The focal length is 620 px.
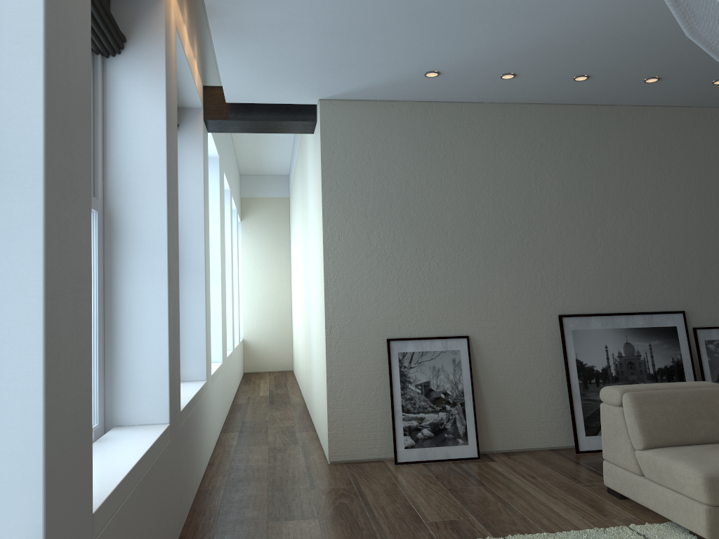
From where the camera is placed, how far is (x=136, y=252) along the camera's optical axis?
10.8ft

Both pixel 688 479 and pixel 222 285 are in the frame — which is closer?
pixel 688 479

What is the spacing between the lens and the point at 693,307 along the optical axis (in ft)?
18.3

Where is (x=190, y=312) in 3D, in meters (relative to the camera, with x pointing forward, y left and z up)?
(5.22, 1.41, -0.36)

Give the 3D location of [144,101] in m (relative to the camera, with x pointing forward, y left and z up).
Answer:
(3.35, 1.15, 0.90)

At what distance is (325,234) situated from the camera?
514cm

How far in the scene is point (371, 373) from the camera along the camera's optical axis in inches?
202

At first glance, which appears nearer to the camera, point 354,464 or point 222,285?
point 354,464

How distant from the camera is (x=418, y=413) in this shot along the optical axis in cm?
503

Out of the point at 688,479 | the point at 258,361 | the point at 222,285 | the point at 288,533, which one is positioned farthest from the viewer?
the point at 258,361

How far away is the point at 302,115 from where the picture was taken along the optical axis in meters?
5.46

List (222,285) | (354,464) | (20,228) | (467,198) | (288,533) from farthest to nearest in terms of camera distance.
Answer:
(222,285), (467,198), (354,464), (288,533), (20,228)

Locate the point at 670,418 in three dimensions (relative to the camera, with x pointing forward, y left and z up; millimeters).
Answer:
(3706, -1854, -888)

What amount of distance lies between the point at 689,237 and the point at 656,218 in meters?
0.35

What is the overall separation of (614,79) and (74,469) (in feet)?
15.6

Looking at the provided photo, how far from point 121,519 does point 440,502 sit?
233 centimetres

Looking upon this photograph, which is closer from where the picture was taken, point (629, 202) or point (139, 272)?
point (139, 272)

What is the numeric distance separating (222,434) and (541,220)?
3742 millimetres

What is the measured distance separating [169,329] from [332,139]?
8.13 ft

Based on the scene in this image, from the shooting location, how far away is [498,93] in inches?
204

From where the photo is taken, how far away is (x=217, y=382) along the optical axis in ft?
20.3

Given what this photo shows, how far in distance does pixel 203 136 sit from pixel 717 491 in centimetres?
446

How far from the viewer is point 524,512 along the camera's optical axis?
373 centimetres
